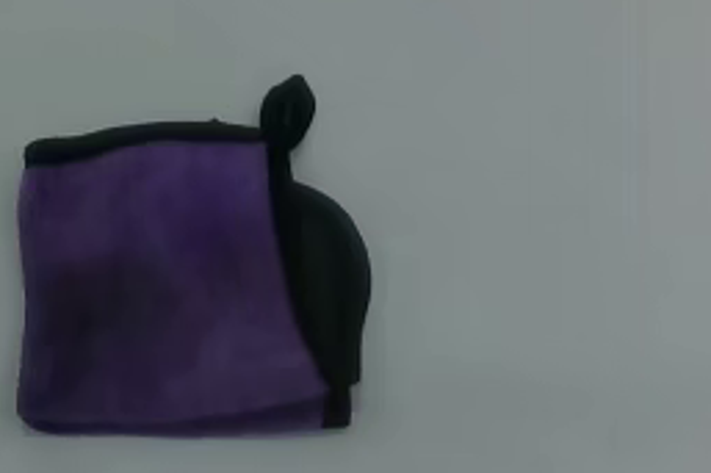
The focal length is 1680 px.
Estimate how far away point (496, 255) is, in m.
0.589
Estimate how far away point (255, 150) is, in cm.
60.3
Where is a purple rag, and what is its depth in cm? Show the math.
Location: (192, 277)
Edges: (23, 257), (366, 257)
Size in pixels = 366 - 23 = 343 px
Physical size ~ 12.0 cm
Depth = focal length * physical size / size in pixels = 1680 * 12.0 / 343 = 58.8 cm
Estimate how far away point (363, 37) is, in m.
0.648
